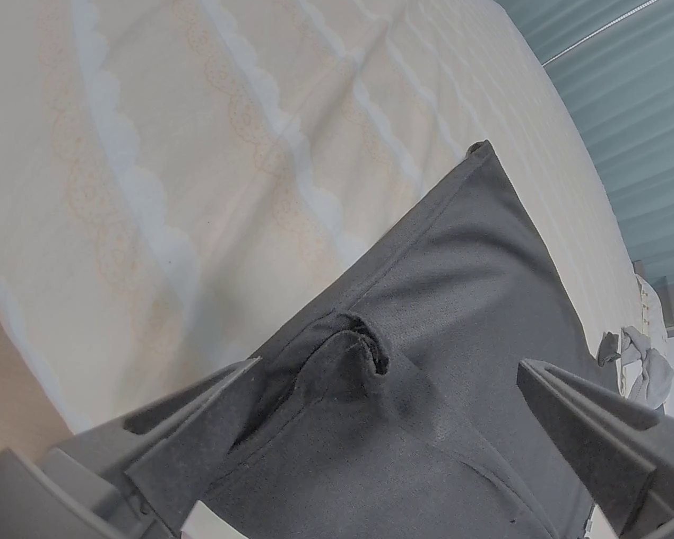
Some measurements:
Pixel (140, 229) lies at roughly 9.7 cm from the camera.
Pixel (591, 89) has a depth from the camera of 77.5 cm.
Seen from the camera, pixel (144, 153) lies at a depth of 10.0 cm.
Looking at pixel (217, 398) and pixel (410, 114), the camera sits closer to pixel (217, 398).
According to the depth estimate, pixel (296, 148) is 13.4 cm from the camera.
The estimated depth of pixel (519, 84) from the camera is 40.4 cm.
